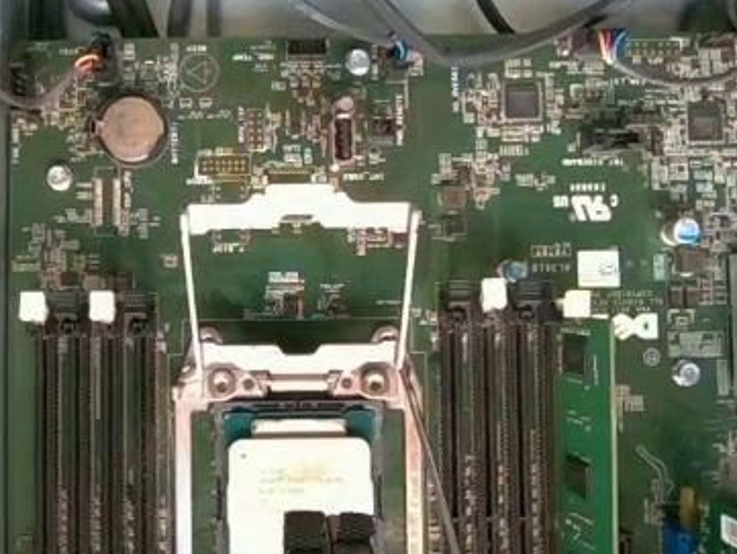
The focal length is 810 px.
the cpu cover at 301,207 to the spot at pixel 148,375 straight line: 6.9 cm
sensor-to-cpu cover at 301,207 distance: 24.9 cm
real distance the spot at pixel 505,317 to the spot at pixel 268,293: 7.2 cm
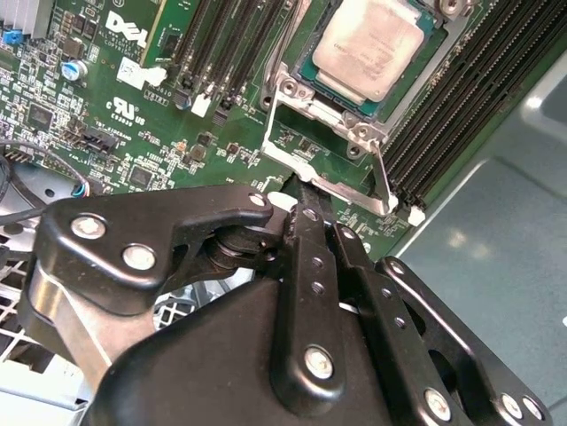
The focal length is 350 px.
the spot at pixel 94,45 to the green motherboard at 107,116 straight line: 3.5 cm
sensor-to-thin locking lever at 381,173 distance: 19.1 cm
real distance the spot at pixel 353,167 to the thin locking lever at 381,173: 2.0 cm
